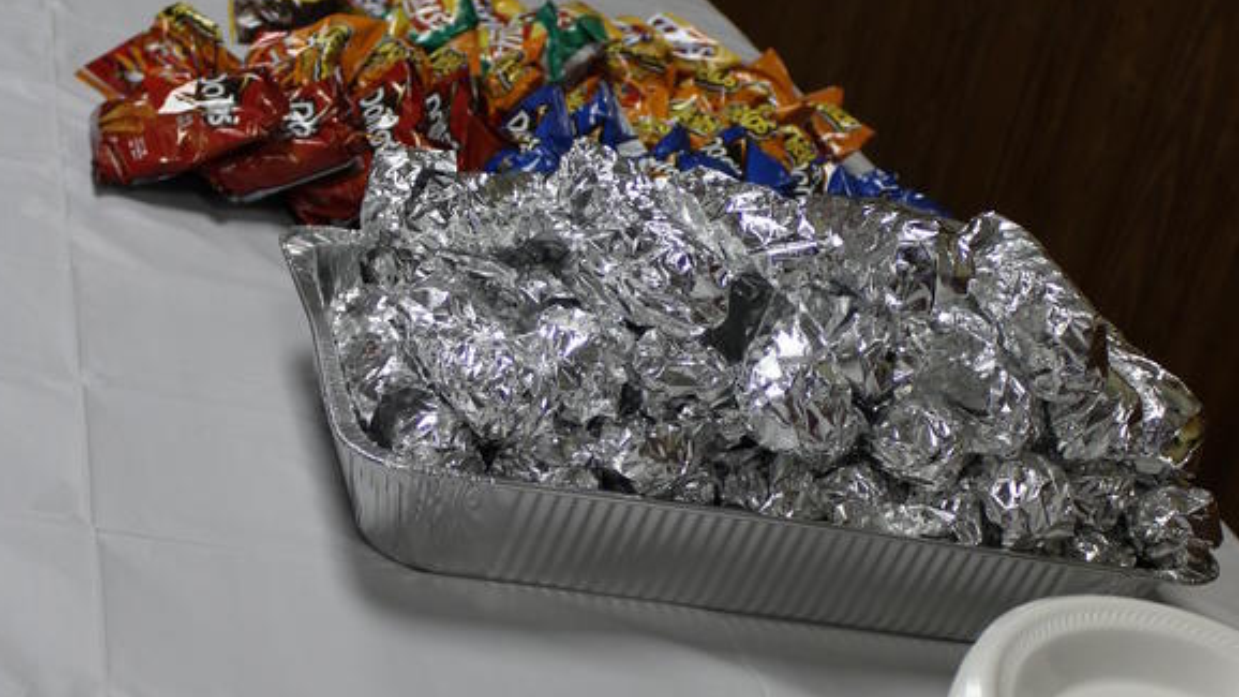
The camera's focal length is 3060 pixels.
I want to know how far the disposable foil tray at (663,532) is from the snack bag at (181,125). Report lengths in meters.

approx 0.508m

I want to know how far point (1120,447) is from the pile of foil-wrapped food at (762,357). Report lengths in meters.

approx 0.205m

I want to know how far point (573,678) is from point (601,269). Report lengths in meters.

approx 0.251m

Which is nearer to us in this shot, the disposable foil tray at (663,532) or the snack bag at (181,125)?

Closer: the disposable foil tray

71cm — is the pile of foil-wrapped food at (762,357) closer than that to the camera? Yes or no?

No.

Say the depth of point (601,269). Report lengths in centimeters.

Approximately 167.0cm.

